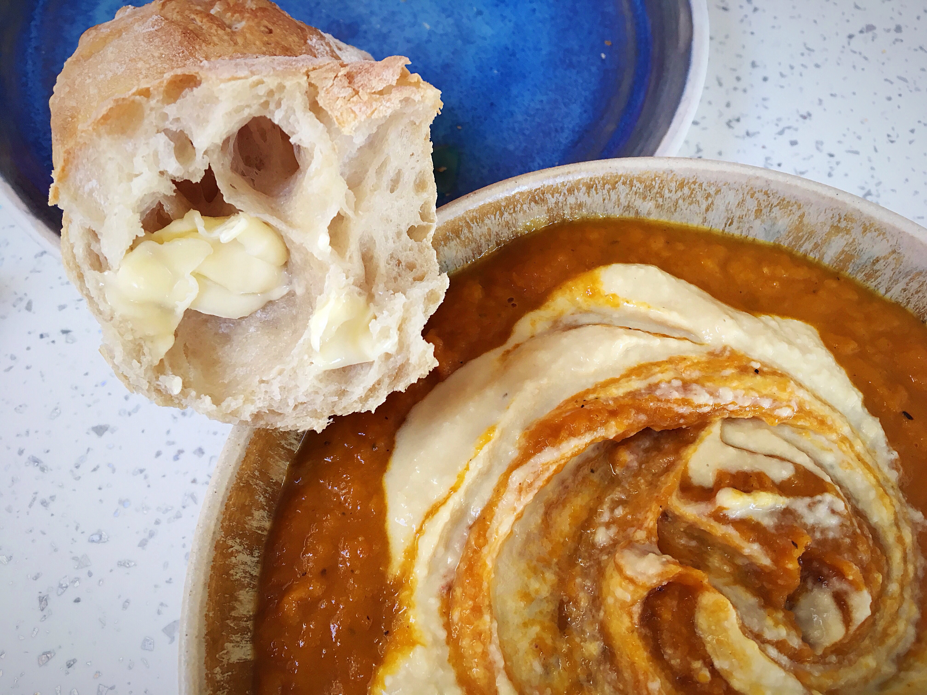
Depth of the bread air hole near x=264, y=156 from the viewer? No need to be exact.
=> Approximately 0.15 metres
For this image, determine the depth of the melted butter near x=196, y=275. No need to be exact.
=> Approximately 0.14 metres
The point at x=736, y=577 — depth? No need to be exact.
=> Approximately 0.19 metres
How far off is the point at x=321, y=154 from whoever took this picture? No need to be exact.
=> Approximately 0.13 metres
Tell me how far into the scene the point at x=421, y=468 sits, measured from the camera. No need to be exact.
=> Approximately 0.17 metres
